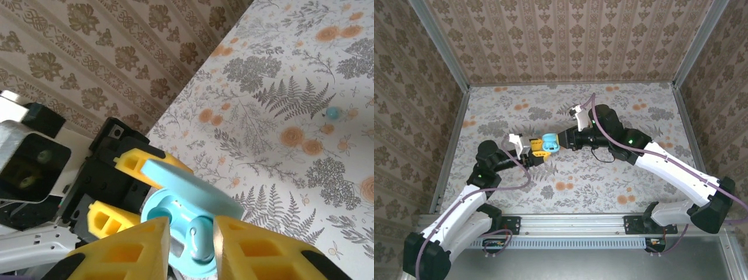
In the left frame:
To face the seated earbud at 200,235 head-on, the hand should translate 0.01 m right and 0.02 m down.
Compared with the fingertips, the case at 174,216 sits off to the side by 0.01 m left.
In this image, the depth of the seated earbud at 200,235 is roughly 0.12 m.
